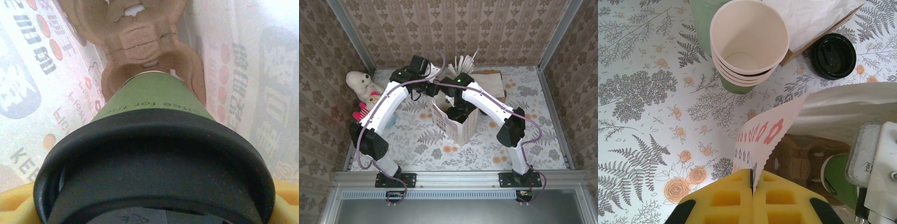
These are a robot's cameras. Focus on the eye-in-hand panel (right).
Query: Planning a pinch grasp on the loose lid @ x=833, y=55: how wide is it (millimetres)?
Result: Something like 91 mm.
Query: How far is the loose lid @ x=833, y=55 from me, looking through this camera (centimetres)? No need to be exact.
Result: Somewhere near 37 cm.
